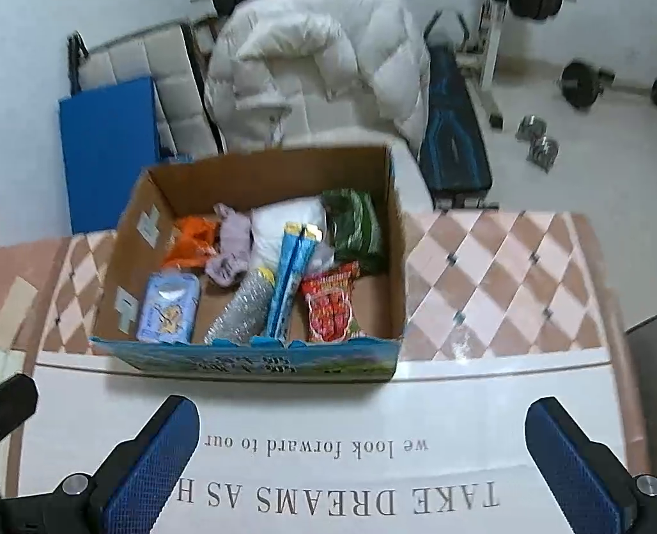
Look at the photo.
Prompt: Which is closest to the camera between the white puffy jacket at 314,49 and the blue stick pack at 286,281?
Response: the blue stick pack

Prompt: Can you tell how far the silver scrubber at 241,308 is from the camera? No need to be exact.
Response: 422 mm

Prompt: depth from camera for the table at 493,268
No need to be exact.
Response: 473 mm

Prompt: Guess how far the blue wipes pack at 169,308 is from the lens. No need to be exact.
Response: 450 mm

